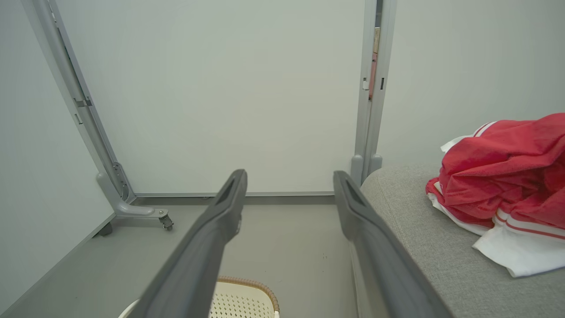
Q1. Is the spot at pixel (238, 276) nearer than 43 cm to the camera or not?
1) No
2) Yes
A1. 1) No

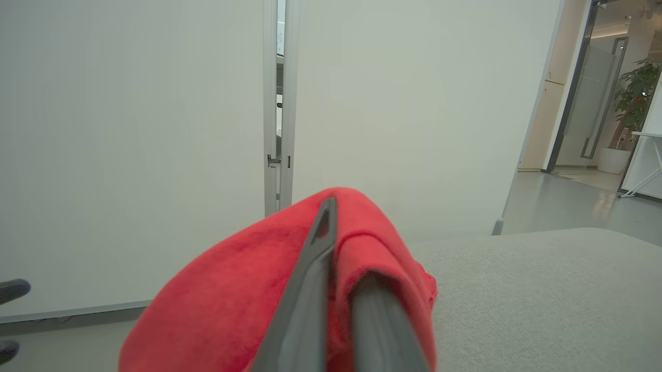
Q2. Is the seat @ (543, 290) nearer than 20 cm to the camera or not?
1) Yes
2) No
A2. 2) No

